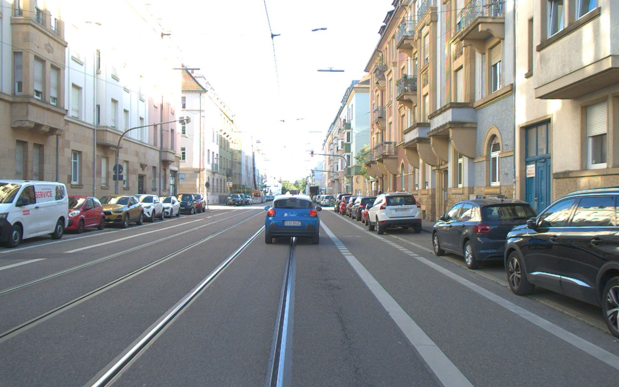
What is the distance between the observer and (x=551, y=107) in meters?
16.1

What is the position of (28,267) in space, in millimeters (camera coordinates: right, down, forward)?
(-6062, 1511, 11631)

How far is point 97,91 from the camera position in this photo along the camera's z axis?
3311 centimetres

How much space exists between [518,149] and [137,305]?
49.1 ft

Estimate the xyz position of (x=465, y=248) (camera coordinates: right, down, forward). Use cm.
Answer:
(351, 118, 1207)

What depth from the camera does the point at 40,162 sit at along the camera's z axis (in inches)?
1039

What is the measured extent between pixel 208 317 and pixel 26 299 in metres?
3.11

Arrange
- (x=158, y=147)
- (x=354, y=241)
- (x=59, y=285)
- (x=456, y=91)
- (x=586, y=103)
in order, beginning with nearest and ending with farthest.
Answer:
(x=59, y=285) < (x=586, y=103) < (x=354, y=241) < (x=456, y=91) < (x=158, y=147)

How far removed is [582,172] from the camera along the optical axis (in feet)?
46.5

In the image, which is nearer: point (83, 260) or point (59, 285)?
point (59, 285)

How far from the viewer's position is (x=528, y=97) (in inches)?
699

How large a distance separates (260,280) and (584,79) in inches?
344

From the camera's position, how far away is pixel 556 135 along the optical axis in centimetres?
1575

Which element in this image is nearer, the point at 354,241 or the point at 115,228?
the point at 354,241

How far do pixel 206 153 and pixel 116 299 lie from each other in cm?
6593

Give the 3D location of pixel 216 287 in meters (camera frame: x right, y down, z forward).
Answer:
(-1.53, 1.48, 8.86)

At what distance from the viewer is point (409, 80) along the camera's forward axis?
3378 cm

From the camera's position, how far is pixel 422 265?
39.6ft

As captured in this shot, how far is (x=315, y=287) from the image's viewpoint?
8910mm

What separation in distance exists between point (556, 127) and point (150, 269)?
1203cm

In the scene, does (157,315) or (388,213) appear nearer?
(157,315)

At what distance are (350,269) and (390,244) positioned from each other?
654 cm

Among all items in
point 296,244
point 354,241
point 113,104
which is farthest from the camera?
point 113,104
